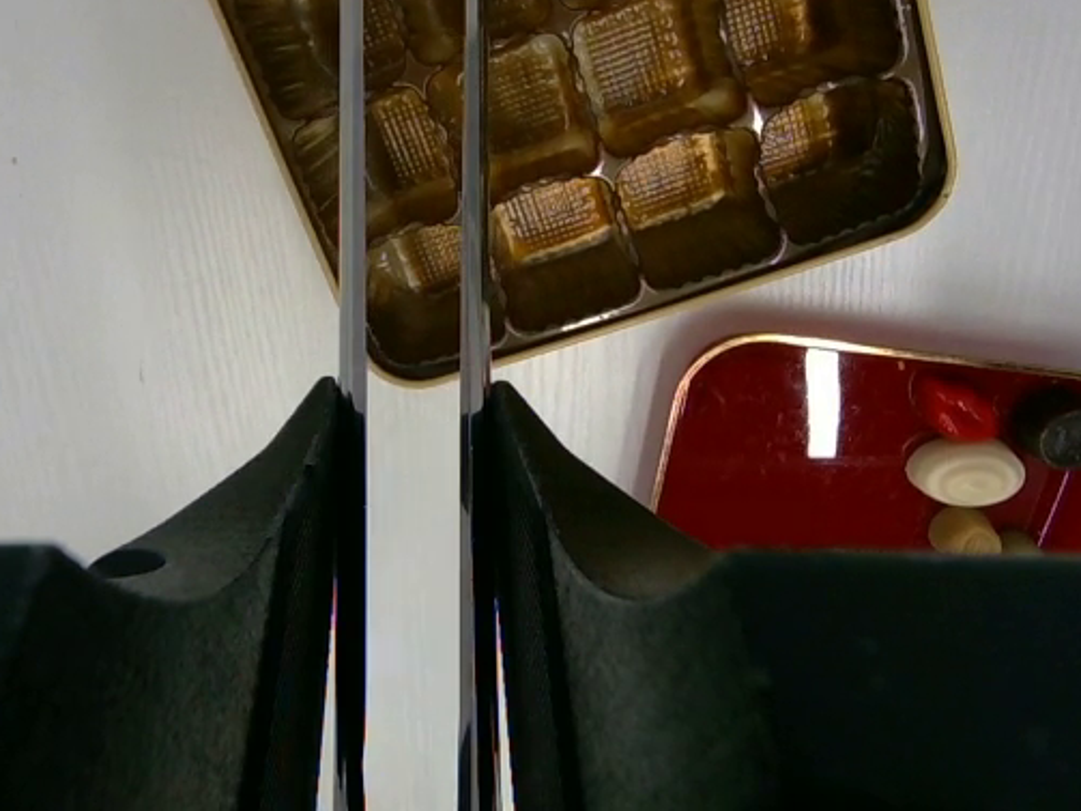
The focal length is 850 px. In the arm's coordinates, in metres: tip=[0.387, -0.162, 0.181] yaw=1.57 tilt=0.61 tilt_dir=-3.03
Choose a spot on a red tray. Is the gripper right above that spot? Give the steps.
Red tray: at (791, 433)
Going straight down, the gripper lands at: (450, 238)
Offset right in the picture ~ 0.130 m
Offset up in the picture ~ -0.077 m
Picture right, in the arm's axes = (cos(yaw), sin(yaw)) = (cos(1.57), sin(1.57)) = (0.001, 1.000)
Picture up, in the arm's axes = (-sin(yaw), cos(yaw)) = (-1.000, 0.001)
Move = offset right * picture right + offset up * picture up = 0.130 * (0.001, 1.000) + (-0.077) * (-1.000, 0.001) = (0.077, 0.130) m
New position = tip + move = (0.387, -0.162) + (0.077, 0.130) = (0.464, -0.032) m
Distance to move = sqrt(0.077**2 + 0.130**2) = 0.151 m
Lined up (within 0.02 m)? 0.151 >= 0.02, so no
